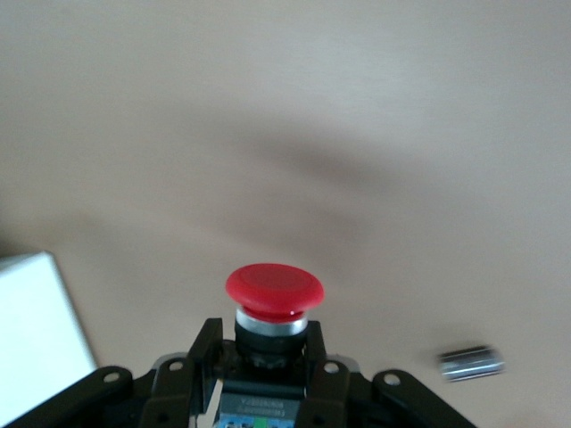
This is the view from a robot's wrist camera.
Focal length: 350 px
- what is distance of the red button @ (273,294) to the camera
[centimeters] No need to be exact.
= 13
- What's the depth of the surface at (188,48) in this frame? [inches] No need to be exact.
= 14
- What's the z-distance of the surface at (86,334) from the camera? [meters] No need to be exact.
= 0.50
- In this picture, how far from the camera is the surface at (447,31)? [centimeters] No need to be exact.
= 33
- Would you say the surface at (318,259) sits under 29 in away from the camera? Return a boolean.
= True
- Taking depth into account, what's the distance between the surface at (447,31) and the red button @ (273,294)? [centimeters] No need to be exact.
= 33
